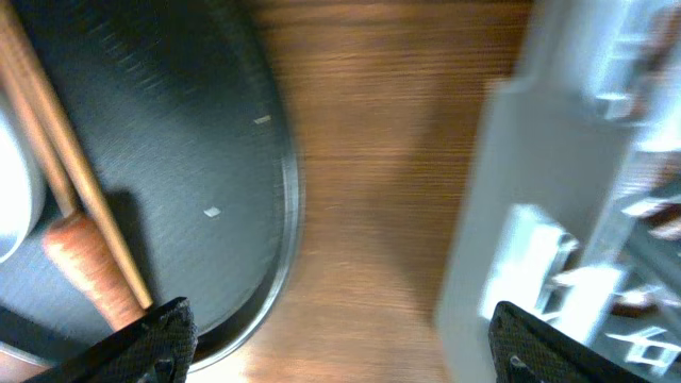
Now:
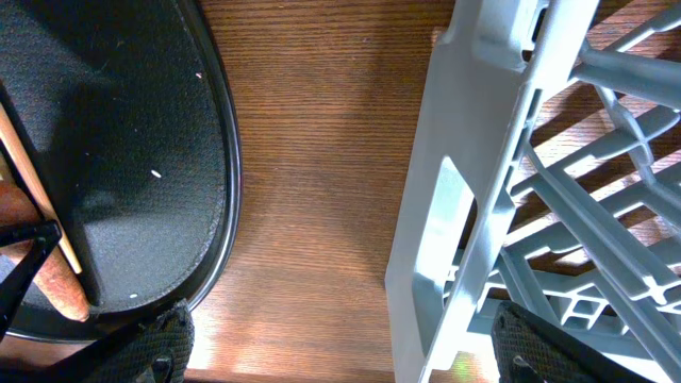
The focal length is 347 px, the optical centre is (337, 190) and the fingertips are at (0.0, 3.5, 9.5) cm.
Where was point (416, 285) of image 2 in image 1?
[482, 329]
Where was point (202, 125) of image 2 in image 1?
[260, 166]
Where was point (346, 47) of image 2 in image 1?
[406, 93]
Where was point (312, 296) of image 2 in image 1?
[358, 334]
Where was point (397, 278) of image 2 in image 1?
[454, 319]
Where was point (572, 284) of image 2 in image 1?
[637, 327]
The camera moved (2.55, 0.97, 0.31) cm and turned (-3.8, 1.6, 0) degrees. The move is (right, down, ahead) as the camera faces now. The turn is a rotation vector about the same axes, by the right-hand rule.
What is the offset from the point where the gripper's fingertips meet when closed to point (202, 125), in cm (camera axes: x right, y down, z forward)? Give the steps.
Same point in image 1: (260, 166)
Lens distortion: small
Without the rotation = (260, 166) rotated by (3.8, -1.6, 0) degrees = (249, 142)
Disparity in x = 249 - 202 = 47 px
Pixels from centre = 249 - 337 = -88 px
Depth = (focal length * move right - pixels from centre * move ahead) / disparity = (347 * 2.55 - (-88) * 0.31) / 47 = (884.85 - (-27.28)) / 47 = 912.13 / 47 = 19.4 cm
Right of the camera = (x - centre x) * depth / focal length = (202 - 337) * 19.4 / 347 = -7.5 cm
Down from the camera = (y - centre y) * depth / focal length = (125 - 190) * 19.4 / 347 = -3.6 cm
Offset = (right, down, depth) - fingertips = (-7.5, -3.6, 19.4) - (0.0, 3.5, 9.5) = (-7.5, -7.1, 9.9) cm
If I closed now, would that point be between the fingertips? no
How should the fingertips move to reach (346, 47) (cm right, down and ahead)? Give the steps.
Same point in image 1: (406, 93)
Lens distortion: small
Without the rotation = (406, 93) rotated by (3.8, -1.6, 0) degrees = (397, 68)
Disparity in x = 397 - 346 = 51 px
Pixels from centre = 397 - 337 = 60 px
Depth = (focal length * move right - pixels from centre * move ahead) / disparity = (347 * 2.55 - 60 * 0.31) / 51 = (884.85 - 18.6) / 51 = 866.25 / 51 = 17.0 cm
Right of the camera = (x - centre x) * depth / focal length = (346 - 337) * 17.0 / 347 = 0.4 cm
Down from the camera = (y - centre y) * depth / focal length = (47 - 190) * 17.0 / 347 = -7.0 cm
Offset = (right, down, depth) - fingertips = (0.4, -7.0, 17.0) - (0.0, 3.5, 9.5) = (0.4, -10.5, 7.5) cm
If I closed now, would that point be between the fingertips? no
